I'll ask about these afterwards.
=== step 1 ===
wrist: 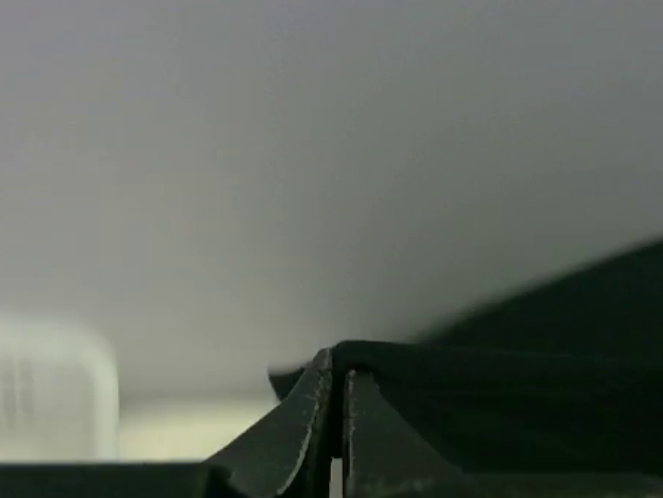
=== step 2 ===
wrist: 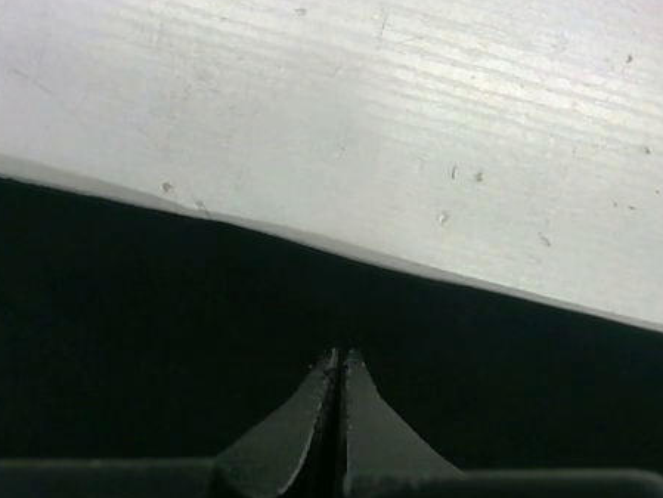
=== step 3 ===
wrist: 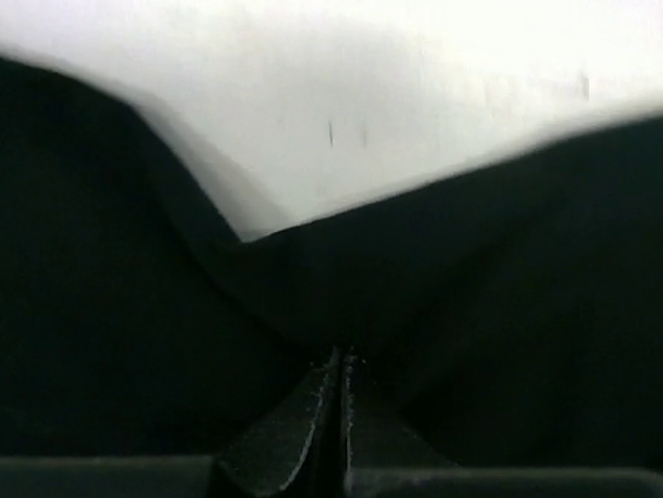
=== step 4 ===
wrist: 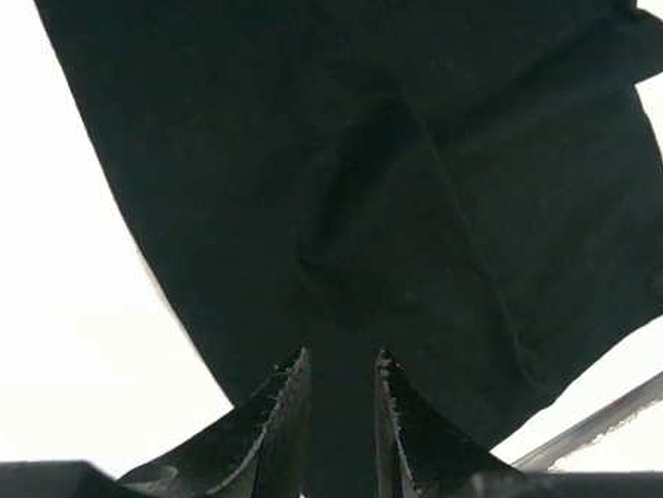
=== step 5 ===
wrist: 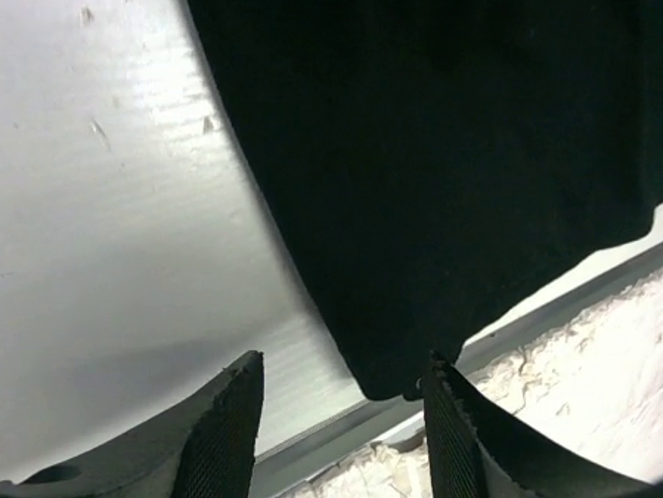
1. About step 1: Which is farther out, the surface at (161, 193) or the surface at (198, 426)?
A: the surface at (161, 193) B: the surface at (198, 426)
B
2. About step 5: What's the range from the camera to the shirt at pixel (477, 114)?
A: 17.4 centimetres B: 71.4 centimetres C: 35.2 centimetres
A
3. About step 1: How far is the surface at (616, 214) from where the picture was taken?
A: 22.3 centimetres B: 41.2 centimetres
B
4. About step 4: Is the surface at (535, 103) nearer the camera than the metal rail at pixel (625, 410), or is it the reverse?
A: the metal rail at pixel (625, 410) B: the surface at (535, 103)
B
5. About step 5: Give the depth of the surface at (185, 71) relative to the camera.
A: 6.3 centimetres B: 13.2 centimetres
B
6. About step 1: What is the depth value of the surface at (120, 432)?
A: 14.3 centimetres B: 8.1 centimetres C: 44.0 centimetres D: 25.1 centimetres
C
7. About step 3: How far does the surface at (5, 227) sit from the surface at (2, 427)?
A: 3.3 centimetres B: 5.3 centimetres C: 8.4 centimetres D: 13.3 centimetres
B
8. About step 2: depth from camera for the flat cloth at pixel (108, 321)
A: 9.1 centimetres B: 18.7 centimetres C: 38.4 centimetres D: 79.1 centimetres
B
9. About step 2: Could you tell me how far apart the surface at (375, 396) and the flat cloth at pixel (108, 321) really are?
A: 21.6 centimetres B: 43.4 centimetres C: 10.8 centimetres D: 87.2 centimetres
C
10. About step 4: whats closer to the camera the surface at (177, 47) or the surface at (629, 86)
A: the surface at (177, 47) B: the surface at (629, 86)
A
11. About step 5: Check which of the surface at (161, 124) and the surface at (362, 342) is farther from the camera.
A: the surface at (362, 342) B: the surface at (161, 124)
A
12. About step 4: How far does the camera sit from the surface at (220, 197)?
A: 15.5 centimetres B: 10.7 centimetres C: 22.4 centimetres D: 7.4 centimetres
C
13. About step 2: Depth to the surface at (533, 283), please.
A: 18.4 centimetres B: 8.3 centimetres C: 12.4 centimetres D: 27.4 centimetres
A
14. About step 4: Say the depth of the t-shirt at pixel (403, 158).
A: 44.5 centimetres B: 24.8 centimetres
B
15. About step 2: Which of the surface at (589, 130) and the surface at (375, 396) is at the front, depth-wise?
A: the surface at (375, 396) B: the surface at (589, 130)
A
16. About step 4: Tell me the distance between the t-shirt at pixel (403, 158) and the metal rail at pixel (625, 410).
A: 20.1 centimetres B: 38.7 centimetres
A
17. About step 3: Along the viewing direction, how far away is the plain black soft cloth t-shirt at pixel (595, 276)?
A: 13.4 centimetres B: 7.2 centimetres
A
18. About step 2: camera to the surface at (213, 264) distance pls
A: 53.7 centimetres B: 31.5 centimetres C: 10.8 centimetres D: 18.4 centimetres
D
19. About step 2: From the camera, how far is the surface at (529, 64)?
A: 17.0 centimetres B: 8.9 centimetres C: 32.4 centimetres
A
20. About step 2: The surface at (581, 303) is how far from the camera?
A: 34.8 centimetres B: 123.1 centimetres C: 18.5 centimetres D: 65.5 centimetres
C
